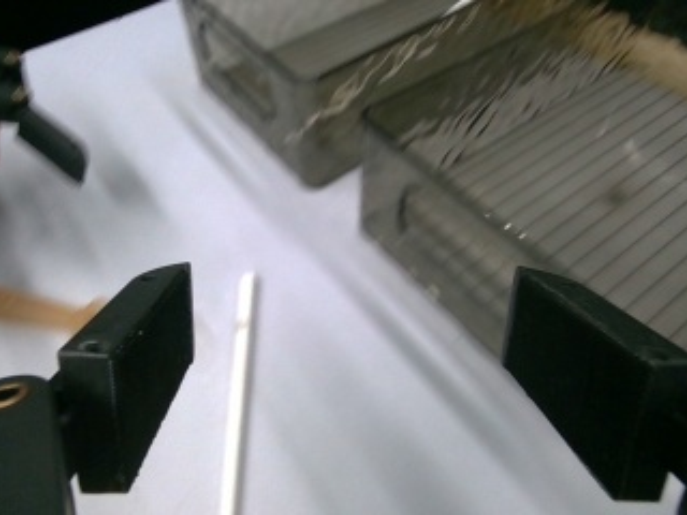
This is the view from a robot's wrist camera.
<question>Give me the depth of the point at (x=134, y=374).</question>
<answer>approximately 0.068 m</answer>
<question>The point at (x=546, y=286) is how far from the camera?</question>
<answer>approximately 0.089 m</answer>
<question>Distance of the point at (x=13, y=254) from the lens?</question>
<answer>approximately 0.254 m</answer>
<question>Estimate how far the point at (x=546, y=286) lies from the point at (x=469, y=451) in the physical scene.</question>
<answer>approximately 0.131 m</answer>
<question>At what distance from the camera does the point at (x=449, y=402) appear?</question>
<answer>approximately 0.207 m</answer>
